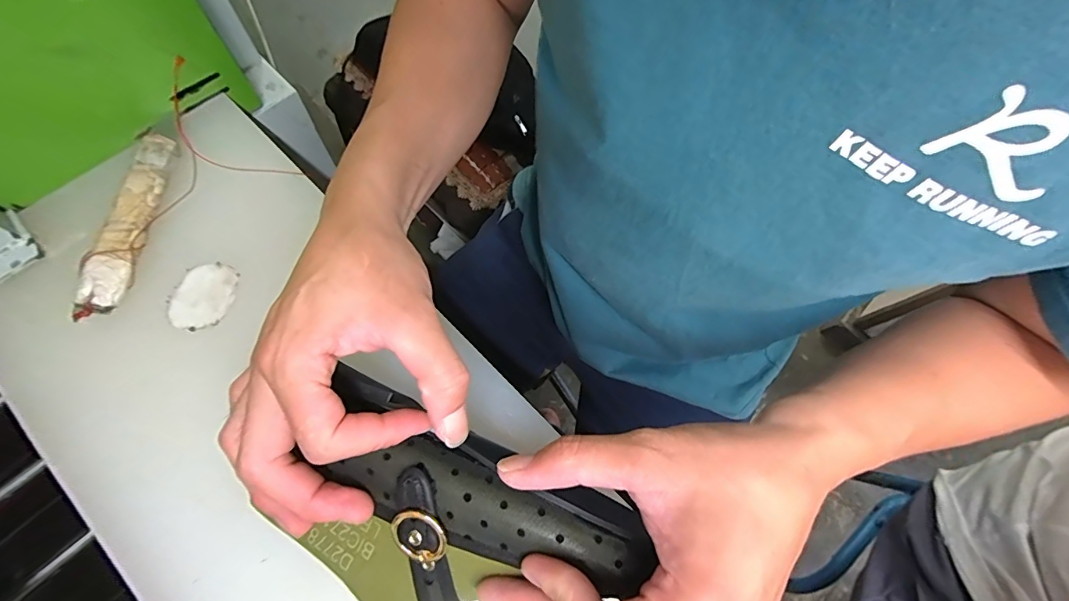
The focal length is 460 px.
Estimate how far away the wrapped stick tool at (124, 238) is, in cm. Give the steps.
Opposite edges: (155, 133), (89, 316)
Physical size parallel to the image plane ≈ 14.1 cm
Size in pixels = √((155 − 89)² + (316 − 133)²) = 195 px
Depth = focal length × physical size ÷ size in pixels = 460 × 14.1 ÷ 195 = 33.3 cm
